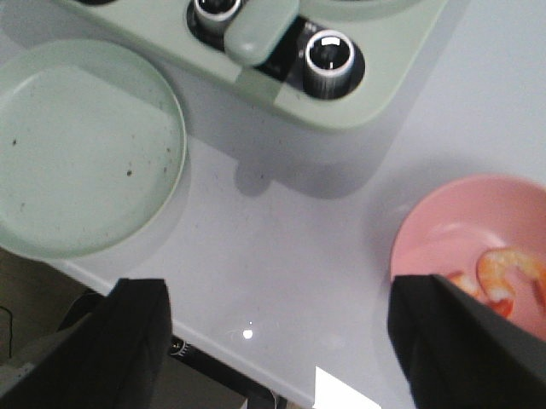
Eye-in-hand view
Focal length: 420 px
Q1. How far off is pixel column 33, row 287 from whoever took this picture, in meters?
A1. Roughly 1.159 meters.

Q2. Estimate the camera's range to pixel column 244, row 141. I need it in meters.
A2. Roughly 0.348 meters.

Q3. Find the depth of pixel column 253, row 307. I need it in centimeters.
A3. Roughly 32.6 centimeters.

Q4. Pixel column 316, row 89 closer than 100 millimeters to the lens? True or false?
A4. False.

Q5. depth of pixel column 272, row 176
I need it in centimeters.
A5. Roughly 34.3 centimeters.

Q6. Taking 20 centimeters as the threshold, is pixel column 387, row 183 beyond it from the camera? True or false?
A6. True.

